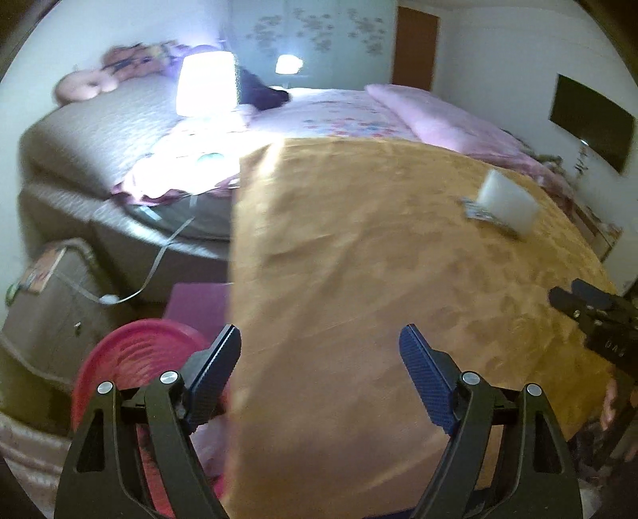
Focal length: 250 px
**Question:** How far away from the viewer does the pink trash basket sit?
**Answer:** approx. 205 mm

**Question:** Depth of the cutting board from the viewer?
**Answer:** The camera can't see the cutting board from here.

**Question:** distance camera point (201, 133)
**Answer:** approx. 821 mm

